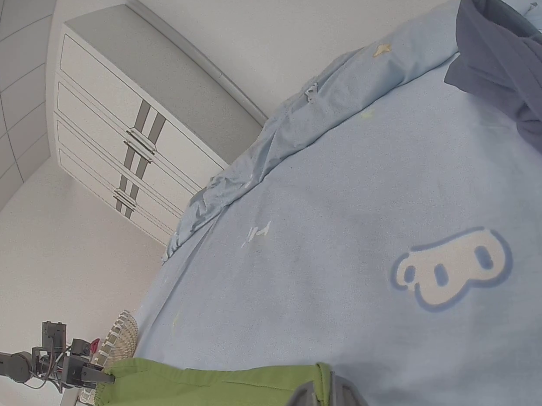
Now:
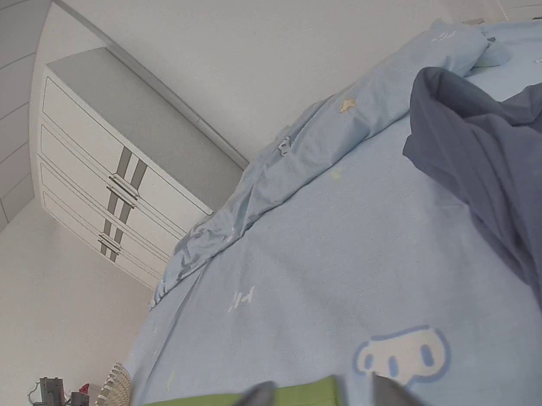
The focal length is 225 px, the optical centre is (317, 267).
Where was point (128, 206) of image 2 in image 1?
[144, 161]
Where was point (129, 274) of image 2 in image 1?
[143, 231]
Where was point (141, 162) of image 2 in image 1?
[159, 115]
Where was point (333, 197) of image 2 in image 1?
[363, 132]
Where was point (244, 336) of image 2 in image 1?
[258, 265]
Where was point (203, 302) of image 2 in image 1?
[216, 244]
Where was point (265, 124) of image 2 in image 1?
[289, 82]
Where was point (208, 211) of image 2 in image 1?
[226, 166]
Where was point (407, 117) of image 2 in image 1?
[444, 65]
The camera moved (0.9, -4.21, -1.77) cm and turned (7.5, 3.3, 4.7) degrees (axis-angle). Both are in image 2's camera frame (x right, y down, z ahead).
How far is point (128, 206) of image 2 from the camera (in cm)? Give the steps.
Same point in image 1: (144, 161)
Lens distortion: too large to triangulate
Depth by eye ≈ 120.4 cm
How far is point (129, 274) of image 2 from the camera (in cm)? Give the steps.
Same point in image 1: (143, 231)
Lens distortion: too large to triangulate
Depth by eye ≈ 190.8 cm
